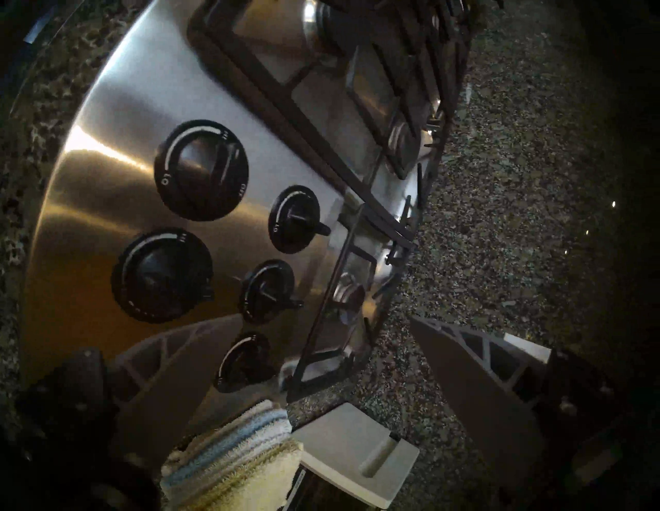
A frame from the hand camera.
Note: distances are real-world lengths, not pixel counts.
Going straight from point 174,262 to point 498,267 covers 53.5 centimeters.
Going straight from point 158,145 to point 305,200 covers 13.3 centimeters.
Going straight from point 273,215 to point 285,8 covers 19.1 centimeters.
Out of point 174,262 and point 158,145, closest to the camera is point 158,145.
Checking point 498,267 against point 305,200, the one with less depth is point 305,200.
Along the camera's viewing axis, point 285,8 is 19.0 centimeters out.
